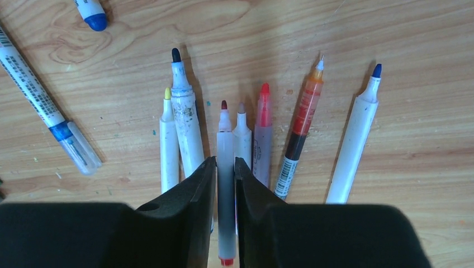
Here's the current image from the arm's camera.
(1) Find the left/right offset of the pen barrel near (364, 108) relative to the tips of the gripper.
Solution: right by 8 centimeters
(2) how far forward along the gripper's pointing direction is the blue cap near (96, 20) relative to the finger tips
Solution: 5 centimeters
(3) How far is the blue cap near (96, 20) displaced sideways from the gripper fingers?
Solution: left by 7 centimeters
